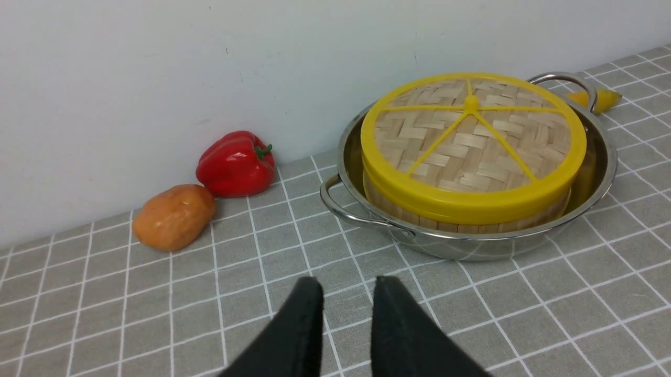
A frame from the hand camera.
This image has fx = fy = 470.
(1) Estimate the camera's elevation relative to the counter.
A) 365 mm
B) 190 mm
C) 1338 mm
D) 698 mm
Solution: A) 365 mm
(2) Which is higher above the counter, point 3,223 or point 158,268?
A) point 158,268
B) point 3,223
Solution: B) point 3,223
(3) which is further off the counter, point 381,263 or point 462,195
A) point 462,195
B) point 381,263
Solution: A) point 462,195
